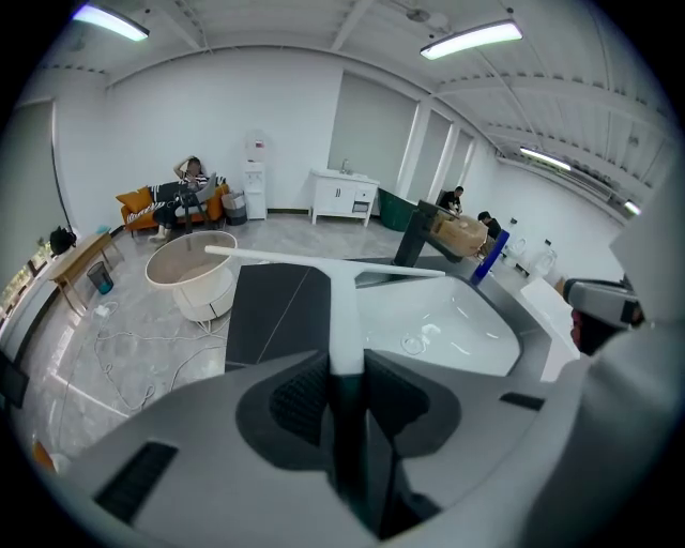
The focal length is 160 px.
If you measured from the camera, would the spot at pixel [374, 244] or the spot at pixel [402, 154] be closer?
the spot at pixel [374, 244]
If you measured from the camera, would the spot at pixel [456, 236] or the spot at pixel [454, 276] be closer?
the spot at pixel [454, 276]
Now find how far the spot at pixel [374, 244] is from the spot at pixel [430, 248]. No need to be exact.
1.1 m
How far do you reckon the spot at pixel [456, 236] is from the spot at pixel [404, 215]? No need to be exact.
1.0 m
From the camera, how far is the spot at pixel [334, 142]? No need to be exact.
2.2 m
How far is the spot at pixel [404, 215] from where the picture was taken? No need to be exact.
2.6 m
distance the spot at pixel [334, 142] and the spot at pixel [454, 276]
No need to be exact.
2.8 m
